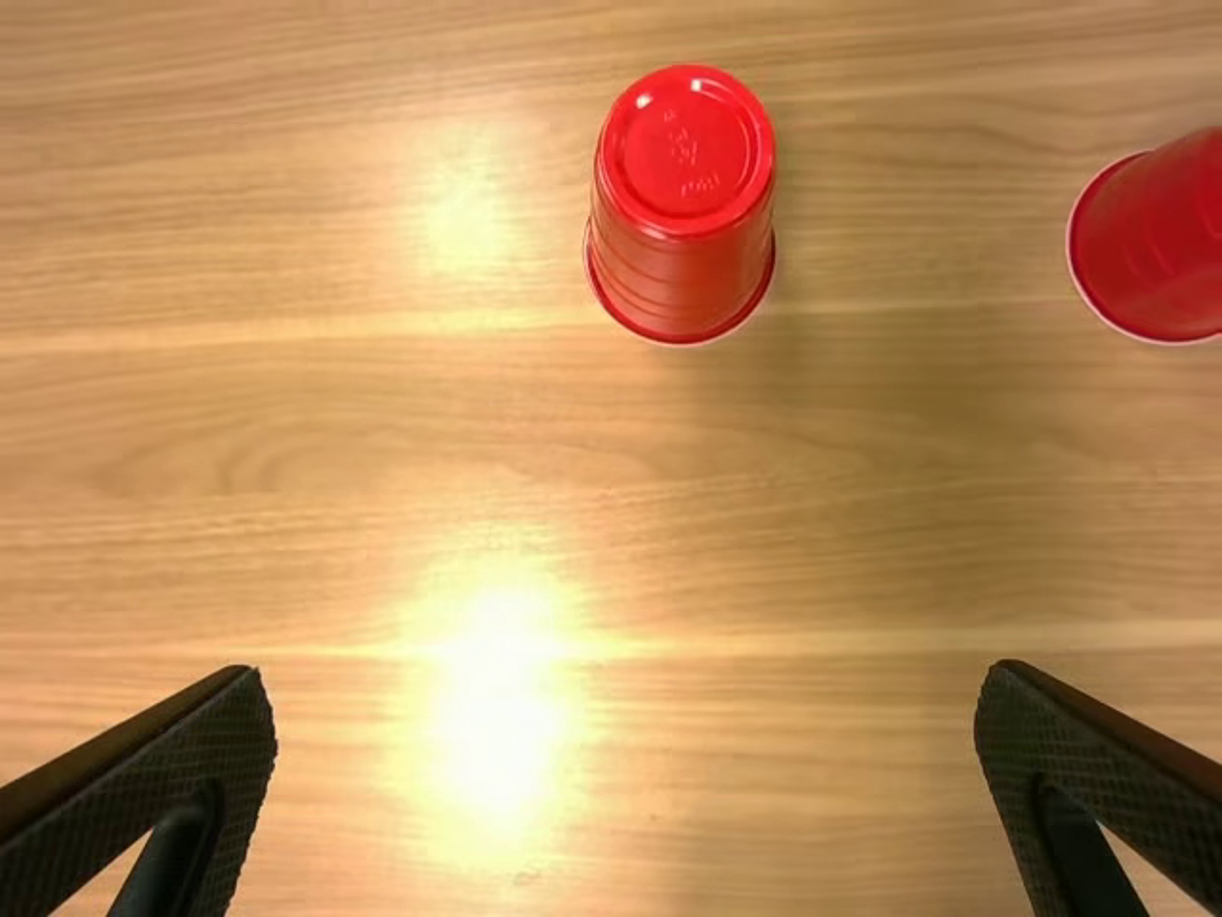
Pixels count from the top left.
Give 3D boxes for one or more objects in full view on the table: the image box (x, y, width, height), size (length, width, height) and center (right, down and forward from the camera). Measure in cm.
1. red plastic cup: [584, 65, 191, 279]; [7.6, 7.4, 11.3]; [2.7, -9.2, 31.1] cm

